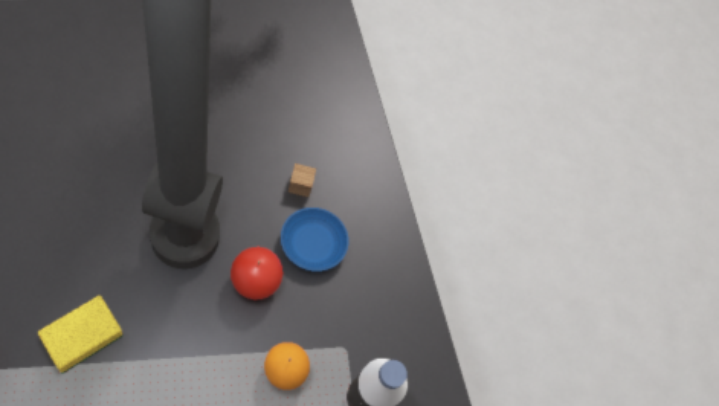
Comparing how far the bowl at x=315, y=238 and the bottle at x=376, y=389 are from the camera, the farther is the bowl.
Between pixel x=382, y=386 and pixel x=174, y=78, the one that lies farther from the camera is pixel x=382, y=386.
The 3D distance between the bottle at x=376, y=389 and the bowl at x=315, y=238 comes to 27.5 centimetres.
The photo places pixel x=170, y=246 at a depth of 93.3 centimetres.
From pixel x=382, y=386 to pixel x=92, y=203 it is 49.3 centimetres.
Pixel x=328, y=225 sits 102.7 centimetres from the camera.
